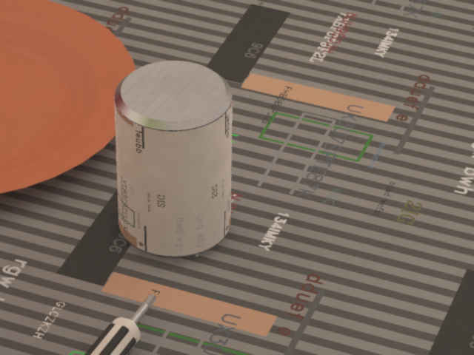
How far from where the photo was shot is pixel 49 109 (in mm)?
1316

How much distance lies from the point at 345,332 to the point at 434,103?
0.256m

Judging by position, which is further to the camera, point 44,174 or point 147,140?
point 44,174

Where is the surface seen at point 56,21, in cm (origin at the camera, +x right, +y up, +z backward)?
(-13.6, 11.8, -138.6)

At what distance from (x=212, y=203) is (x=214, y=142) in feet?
0.158

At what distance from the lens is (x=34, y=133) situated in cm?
129.2

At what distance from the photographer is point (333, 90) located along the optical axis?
134.5 centimetres

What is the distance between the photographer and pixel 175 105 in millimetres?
1139

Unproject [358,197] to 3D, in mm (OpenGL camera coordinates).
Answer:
(82, -13, -1246)

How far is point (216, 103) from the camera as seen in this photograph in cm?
114.2

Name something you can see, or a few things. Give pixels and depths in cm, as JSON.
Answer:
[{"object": "can", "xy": [173, 158], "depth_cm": 113.9}]

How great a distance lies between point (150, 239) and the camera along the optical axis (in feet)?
3.880

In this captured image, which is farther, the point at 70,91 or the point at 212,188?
the point at 70,91

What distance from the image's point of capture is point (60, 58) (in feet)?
4.460

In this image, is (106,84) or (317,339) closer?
(317,339)

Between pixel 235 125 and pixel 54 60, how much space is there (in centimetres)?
15.1

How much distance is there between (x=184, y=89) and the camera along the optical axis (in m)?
1.153

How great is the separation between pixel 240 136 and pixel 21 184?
16.7 centimetres
